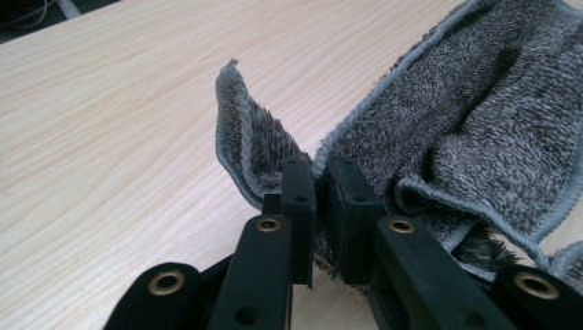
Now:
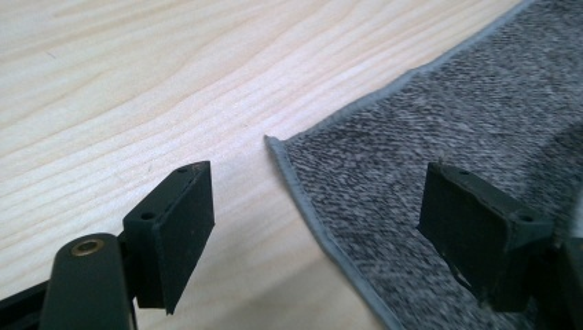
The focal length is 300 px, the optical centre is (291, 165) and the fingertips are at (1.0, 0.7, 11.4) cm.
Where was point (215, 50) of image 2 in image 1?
[124, 166]
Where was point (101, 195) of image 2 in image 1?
[40, 287]
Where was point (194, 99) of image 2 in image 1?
[109, 204]
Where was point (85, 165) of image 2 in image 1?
[30, 268]
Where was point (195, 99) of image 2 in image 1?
[110, 204]
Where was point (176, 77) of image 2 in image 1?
[96, 191]
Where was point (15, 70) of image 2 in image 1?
out of view
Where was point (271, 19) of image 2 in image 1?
[163, 135]
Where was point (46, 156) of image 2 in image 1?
[2, 267]
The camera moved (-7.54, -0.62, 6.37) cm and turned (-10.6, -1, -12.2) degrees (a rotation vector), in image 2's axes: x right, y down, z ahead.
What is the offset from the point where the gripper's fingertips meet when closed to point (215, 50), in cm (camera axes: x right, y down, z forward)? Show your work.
Same point in image 1: (124, 166)
Lens distortion: small
Corrected for the turn = (124, 166) rotated by (10.6, 1, 12.2) degrees = (136, 75)
Shift in x = 136 - 215 = -79 px
Pixels from centre = 136 - 291 = -155 px
Depth = (focal length * move right - pixels from centre * move ahead) / shift = (300 * (-7.54) - (-155) * 6.37) / (-79) = (-2262 - (-987.35)) / (-79) = -1274.65 / (-79) = 16.1 cm
Right of the camera = (x - centre x) * depth / focal length = (215 - 291) * 16.1 / 300 = -4.1 cm
Down from the camera = (y - centre y) * depth / focal length = (50 - 165) * 16.1 / 300 = -6.2 cm
Offset = (right, down, depth) - fingertips = (-4.1, -6.2, 16.1) - (1.0, 0.7, 11.4) = (-5.1, -6.9, 4.7) cm
Would closing now pinch that exact spot? no
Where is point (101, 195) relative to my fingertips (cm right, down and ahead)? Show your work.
Same point in image 1: (40, 287)
Lens distortion: small
Corrected for the turn = (40, 287) rotated by (10.6, 1, 12.2) degrees = (45, 174)
Shift in x = 45 - 101 = -56 px
Pixels from centre = 45 - 291 = -246 px
Depth = (focal length * move right - pixels from centre * move ahead) / shift = (300 * (-7.54) - (-246) * 6.37) / (-56) = (-2262 - (-1567.02)) / (-56) = -694.98 / (-56) = 12.4 cm
Right of the camera = (x - centre x) * depth / focal length = (101 - 291) * 12.4 / 300 = -7.9 cm
Down from the camera = (y - centre y) * depth / focal length = (195 - 165) * 12.4 / 300 = 1.2 cm
Offset = (right, down, depth) - fingertips = (-7.9, 1.2, 12.4) - (1.0, 0.7, 11.4) = (-8.9, 0.5, 1.0) cm
Would closing now pinch that exact spot? no
